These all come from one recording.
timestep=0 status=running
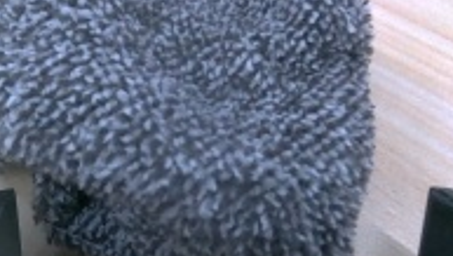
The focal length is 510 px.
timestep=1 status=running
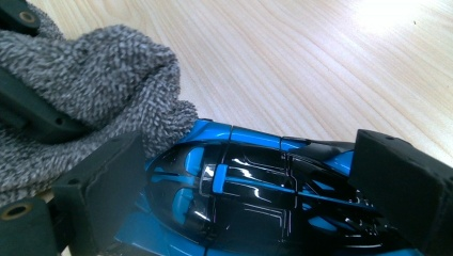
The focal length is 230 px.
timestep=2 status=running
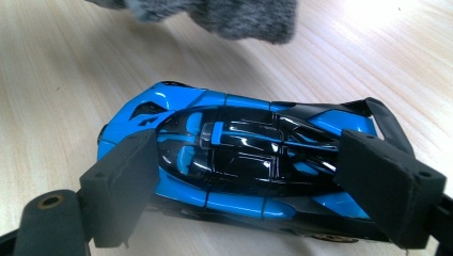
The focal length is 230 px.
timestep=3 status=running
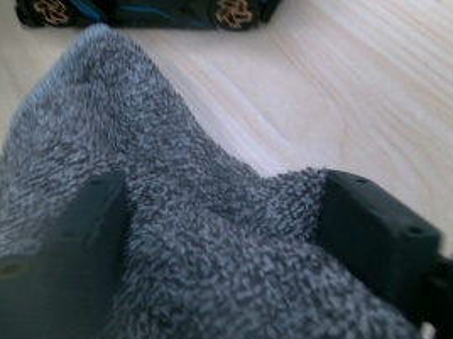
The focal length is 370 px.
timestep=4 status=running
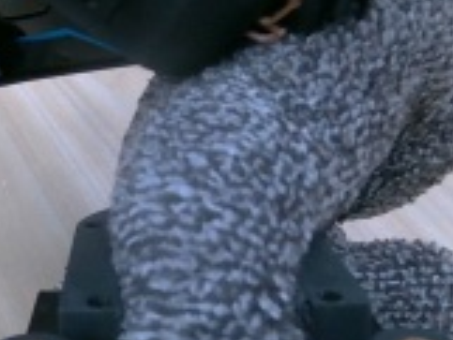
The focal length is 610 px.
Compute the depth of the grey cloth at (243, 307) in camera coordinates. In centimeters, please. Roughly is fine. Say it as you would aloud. seven centimetres
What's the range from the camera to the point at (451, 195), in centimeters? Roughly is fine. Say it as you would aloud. twenty-two centimetres
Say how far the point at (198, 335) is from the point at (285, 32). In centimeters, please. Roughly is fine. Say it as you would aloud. four centimetres
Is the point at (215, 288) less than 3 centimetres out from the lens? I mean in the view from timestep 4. no
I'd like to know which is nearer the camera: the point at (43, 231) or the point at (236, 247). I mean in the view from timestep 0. the point at (236, 247)
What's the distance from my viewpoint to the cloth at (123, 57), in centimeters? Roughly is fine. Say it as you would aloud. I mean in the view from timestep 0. eight centimetres
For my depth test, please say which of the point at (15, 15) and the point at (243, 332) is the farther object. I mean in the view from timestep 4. the point at (15, 15)
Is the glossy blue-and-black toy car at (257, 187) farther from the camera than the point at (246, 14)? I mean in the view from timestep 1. no
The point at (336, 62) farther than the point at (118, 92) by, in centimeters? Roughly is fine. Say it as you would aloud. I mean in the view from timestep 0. two centimetres
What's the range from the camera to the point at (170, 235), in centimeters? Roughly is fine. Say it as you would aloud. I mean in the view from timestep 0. eight centimetres
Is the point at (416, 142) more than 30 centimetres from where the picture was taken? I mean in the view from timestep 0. no
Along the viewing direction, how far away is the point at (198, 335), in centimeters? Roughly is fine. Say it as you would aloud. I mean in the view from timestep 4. seven centimetres
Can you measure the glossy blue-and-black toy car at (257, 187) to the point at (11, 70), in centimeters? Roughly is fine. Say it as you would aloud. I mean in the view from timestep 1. ten centimetres
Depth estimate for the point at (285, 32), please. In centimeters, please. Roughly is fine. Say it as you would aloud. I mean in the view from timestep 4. eight centimetres
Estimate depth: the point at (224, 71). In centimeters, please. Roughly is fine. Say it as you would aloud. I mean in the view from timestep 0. nine centimetres
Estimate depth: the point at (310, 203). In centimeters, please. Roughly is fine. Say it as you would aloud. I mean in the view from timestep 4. eight centimetres
